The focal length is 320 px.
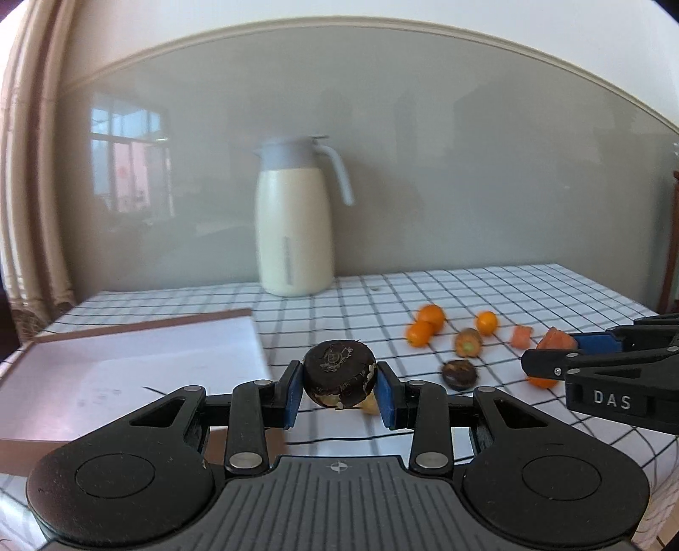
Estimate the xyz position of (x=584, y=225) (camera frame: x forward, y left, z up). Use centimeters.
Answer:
(66.9, -67.5, 18.7)

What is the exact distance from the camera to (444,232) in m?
0.65

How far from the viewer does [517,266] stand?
676 mm

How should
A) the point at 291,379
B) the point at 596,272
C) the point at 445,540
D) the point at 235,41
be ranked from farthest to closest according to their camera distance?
the point at 596,272
the point at 235,41
the point at 291,379
the point at 445,540

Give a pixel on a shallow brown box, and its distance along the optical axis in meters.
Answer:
(140, 326), 0.343 meters

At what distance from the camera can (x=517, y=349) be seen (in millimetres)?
345

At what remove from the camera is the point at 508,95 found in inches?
21.95

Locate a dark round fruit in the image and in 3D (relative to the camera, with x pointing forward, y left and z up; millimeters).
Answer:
(339, 374), at (141, 0, -37)

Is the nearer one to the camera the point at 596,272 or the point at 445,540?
the point at 445,540

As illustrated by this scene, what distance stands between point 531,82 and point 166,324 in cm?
91.1

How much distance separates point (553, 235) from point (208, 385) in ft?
2.68

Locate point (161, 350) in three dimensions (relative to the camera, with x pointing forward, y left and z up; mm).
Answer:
(355, 227, -73)

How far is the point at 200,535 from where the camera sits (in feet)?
0.12

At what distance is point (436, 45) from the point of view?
51.7 centimetres

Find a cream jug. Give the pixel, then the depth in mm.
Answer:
[295,216], 503 mm

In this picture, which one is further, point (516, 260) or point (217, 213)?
point (516, 260)

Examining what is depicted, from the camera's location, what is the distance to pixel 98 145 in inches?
20.62

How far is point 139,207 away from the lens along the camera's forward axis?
0.58 meters

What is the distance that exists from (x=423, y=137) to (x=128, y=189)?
0.65 metres

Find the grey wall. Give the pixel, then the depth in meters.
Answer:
[467, 169], 0.613 meters

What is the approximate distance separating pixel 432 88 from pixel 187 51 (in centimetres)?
54.1
